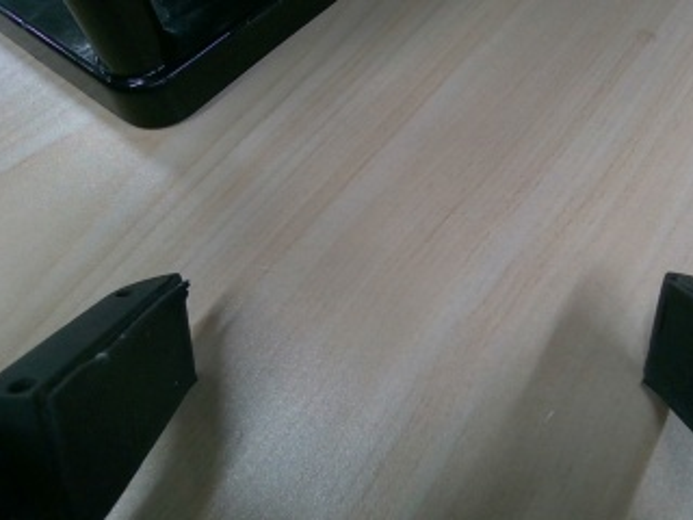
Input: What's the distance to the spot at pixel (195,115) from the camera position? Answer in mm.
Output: 129 millimetres
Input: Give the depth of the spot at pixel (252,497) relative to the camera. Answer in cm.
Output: 8.8 centimetres
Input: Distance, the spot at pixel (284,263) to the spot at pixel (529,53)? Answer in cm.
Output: 9.7 centimetres
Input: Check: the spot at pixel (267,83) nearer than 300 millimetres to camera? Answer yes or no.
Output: Yes
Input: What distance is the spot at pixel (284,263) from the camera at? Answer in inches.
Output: 4.3 inches
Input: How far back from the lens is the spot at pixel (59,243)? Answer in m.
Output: 0.114 metres
